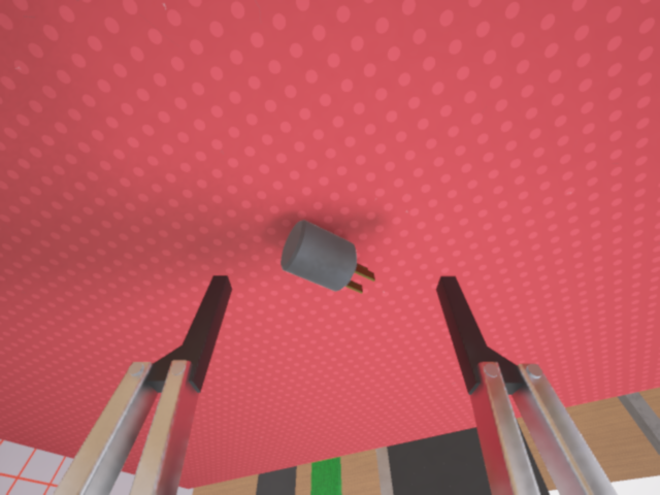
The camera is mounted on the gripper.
distance from camera to the charger at pixel (322, 258) = 165 millimeters
the point at (283, 458)-the point at (385, 450) closer to camera = the point at (283, 458)
Distance (the charger at pixel (322, 258), the point at (631, 26)) = 165 millimeters
shallower of the point at (384, 107) and the point at (531, 345) = the point at (384, 107)
